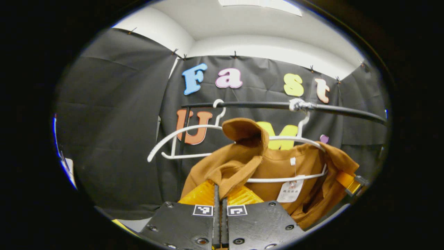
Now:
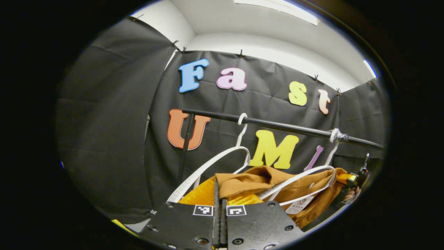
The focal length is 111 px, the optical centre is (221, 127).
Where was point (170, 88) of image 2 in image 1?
[176, 92]
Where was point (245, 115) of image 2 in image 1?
[220, 101]
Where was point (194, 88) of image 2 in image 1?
[196, 90]
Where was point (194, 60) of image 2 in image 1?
[194, 65]
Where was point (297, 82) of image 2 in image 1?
[292, 74]
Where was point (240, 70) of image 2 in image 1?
[235, 70]
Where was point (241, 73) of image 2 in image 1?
[236, 72]
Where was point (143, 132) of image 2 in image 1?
[155, 132]
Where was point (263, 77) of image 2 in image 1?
[257, 73]
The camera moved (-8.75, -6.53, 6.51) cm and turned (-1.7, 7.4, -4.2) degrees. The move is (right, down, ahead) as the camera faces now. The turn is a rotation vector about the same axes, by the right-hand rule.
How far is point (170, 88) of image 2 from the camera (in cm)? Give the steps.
Match in image 1: (176, 92)
Lens distortion: too large to triangulate
Depth by eye: about 75.2 cm
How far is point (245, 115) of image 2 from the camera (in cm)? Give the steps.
Match in image 1: (220, 101)
Lens distortion: small
Without the rotation = (220, 101) rotated by (1.7, -7.4, 4.2) degrees = (208, 97)
Shift in x = 208 - 245 = -37 px
Pixels from centre = 208 - 221 = -13 px
Depth = (focal length * move right - pixels from centre * move ahead) / shift = (111 * (-8.75) - (-13) * 6.51) / (-37) = (-971.25 - (-84.63)) / (-37) = -886.62 / (-37) = 24.0 cm
